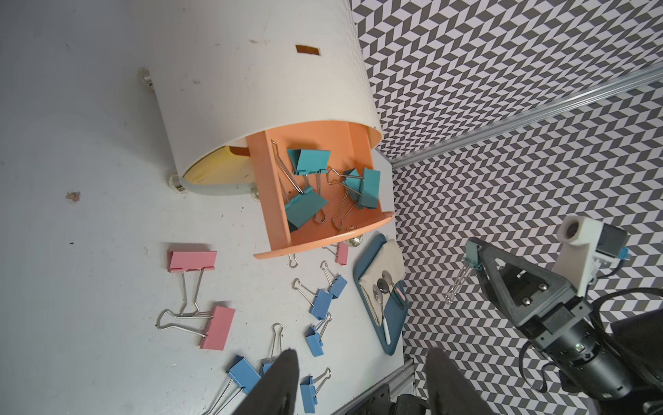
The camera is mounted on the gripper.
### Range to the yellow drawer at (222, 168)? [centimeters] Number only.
22.5

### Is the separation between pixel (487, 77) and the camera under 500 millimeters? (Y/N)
N.

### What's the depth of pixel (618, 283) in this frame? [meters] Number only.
0.592

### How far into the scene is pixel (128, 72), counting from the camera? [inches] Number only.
11.6

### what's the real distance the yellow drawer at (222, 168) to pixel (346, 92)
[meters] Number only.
0.141

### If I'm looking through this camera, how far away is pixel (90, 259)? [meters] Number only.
0.244

